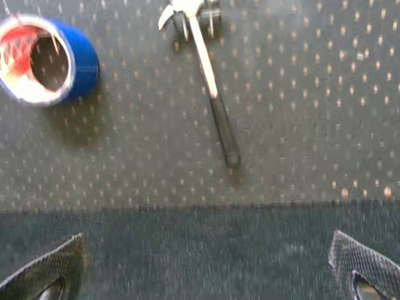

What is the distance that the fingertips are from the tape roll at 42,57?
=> 329 millimeters.
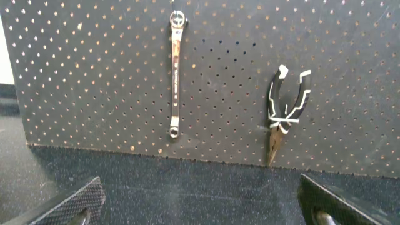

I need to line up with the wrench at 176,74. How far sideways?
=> 45 millimeters left.
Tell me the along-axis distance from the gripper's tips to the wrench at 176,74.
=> 235 millimeters.
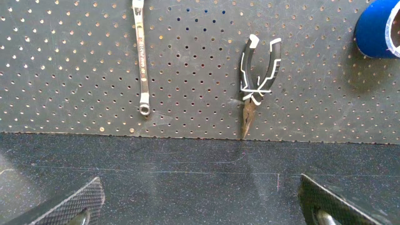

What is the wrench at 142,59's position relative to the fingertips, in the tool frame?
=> 94 millimeters left / 11 millimeters up / 227 millimeters forward.
